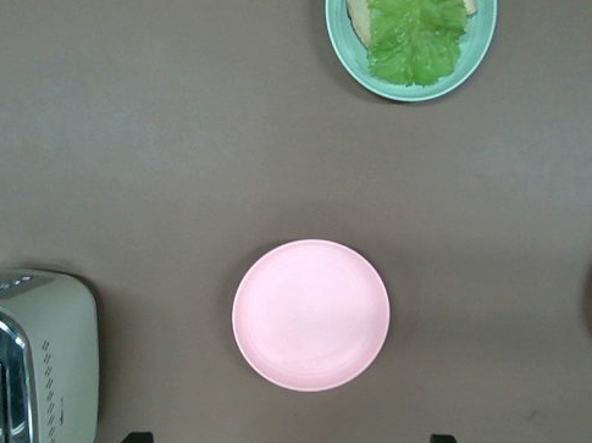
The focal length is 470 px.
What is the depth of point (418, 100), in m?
0.56
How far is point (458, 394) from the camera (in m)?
0.66
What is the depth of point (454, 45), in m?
0.55
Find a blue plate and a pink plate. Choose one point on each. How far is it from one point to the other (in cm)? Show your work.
Blue plate: at (476, 42), depth ~ 55.5 cm
Pink plate: at (310, 304), depth ~ 61.5 cm
Difference across the image ~ 37.0 cm
Depth difference = 61.5 - 55.5 = 6.0 cm
Total distance = sqrt(difference across the image**2 + depth difference**2) = sqrt(37.0**2 + 6.0**2) = 37.5 cm
